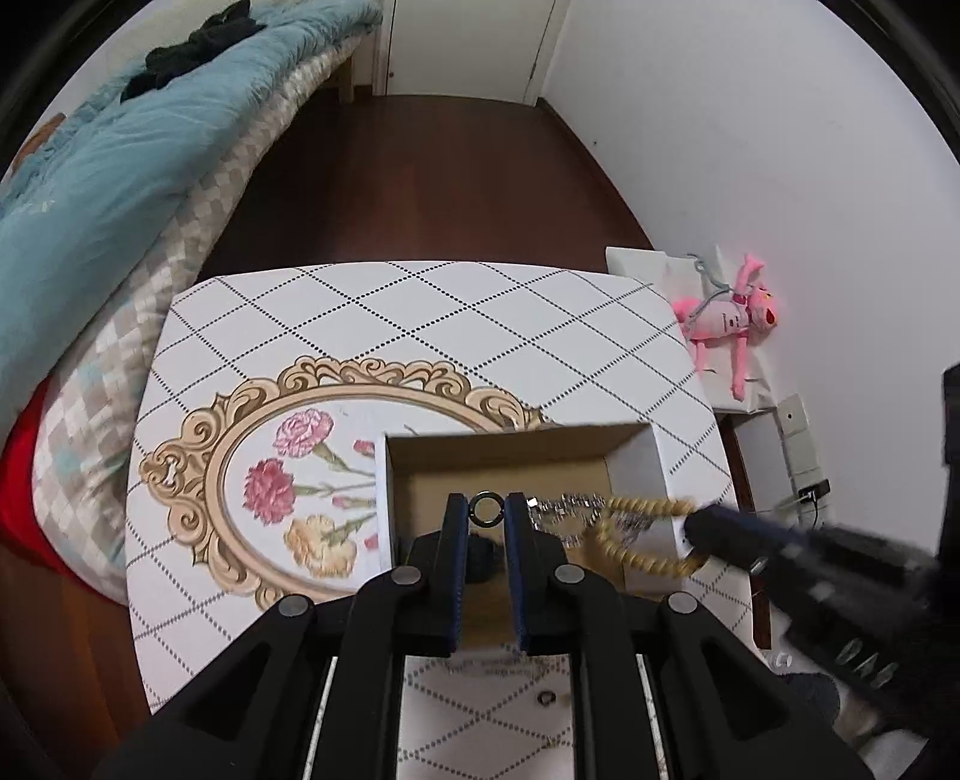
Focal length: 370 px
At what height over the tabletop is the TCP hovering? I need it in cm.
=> 13.0
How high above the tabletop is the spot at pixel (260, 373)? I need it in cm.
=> 0.0
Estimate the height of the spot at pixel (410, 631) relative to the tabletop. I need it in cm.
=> 18.5
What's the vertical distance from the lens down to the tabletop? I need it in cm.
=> 26.1
